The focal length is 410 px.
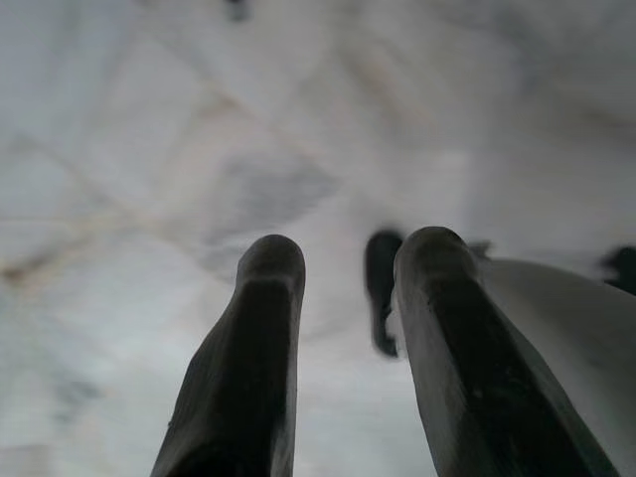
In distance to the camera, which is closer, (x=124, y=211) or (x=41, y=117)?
(x=124, y=211)

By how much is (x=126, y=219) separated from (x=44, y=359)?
1.062 ft

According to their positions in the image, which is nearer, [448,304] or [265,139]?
[448,304]

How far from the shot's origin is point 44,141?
764 mm

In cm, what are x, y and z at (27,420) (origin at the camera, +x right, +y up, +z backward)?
(-55.2, -34.4, -75.9)

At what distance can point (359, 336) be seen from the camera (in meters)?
0.614

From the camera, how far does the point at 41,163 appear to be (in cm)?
75.3

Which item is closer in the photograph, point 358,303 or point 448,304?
point 448,304

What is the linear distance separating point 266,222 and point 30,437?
629 mm

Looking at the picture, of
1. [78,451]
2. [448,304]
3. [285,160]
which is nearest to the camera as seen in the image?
[448,304]

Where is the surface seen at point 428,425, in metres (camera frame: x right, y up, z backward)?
(0.020, -0.036, -0.076)

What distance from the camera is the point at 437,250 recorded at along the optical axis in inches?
3.45

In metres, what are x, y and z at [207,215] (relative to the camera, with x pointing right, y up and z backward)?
(-0.178, 0.035, -0.633)

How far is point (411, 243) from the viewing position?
0.098 meters

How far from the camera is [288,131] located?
2.000 ft

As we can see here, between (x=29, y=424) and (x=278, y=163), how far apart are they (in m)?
0.686

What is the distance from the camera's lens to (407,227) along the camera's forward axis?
60.6cm

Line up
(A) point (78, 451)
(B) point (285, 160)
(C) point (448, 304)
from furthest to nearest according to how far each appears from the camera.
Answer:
1. (A) point (78, 451)
2. (B) point (285, 160)
3. (C) point (448, 304)

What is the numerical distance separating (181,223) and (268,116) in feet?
0.707

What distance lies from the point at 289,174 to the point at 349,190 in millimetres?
93

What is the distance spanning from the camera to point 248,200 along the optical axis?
62.3 centimetres

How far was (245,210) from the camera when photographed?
2.050 feet

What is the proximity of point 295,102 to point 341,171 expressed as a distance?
0.405 feet
